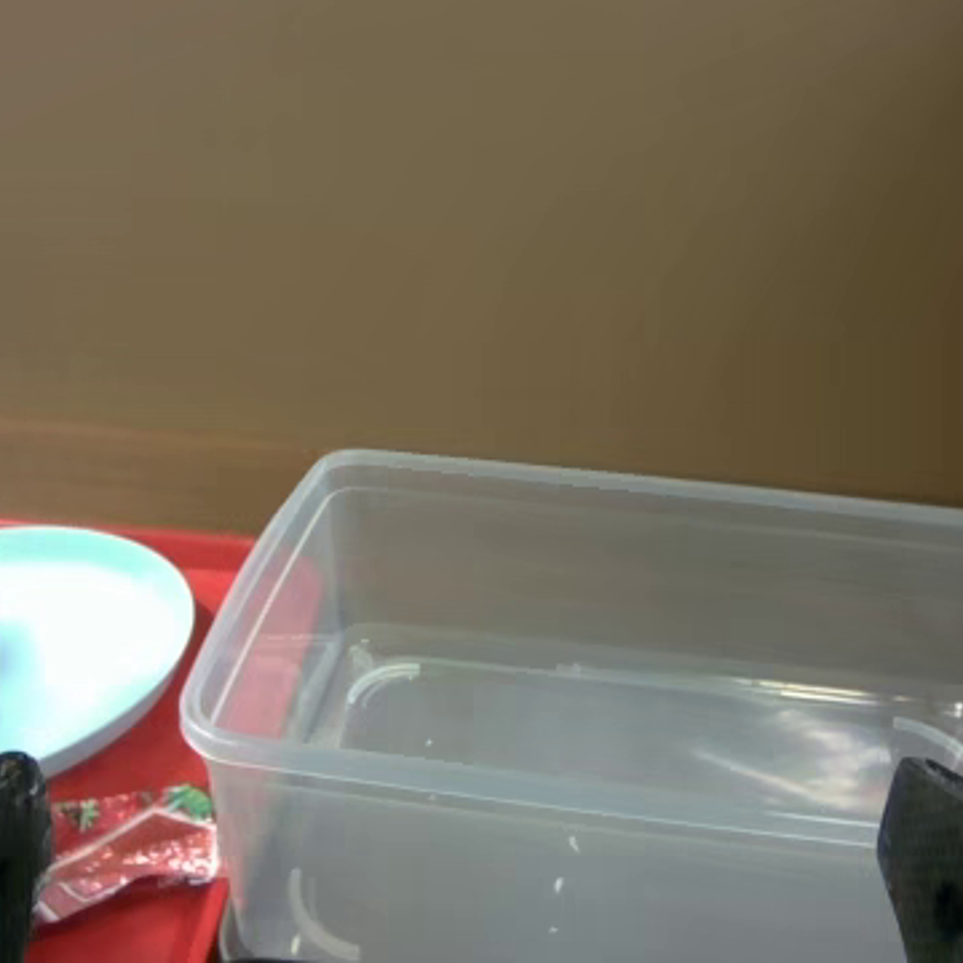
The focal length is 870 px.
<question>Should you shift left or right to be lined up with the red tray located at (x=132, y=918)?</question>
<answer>left</answer>
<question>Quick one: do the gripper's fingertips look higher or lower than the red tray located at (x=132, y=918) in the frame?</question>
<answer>higher</answer>
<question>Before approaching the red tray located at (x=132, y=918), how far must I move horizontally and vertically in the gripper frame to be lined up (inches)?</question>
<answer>4.2 to the left, 6.6 down</answer>
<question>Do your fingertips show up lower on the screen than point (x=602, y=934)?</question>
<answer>no</answer>
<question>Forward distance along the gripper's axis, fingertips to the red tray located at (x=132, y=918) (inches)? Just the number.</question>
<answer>4.6</answer>
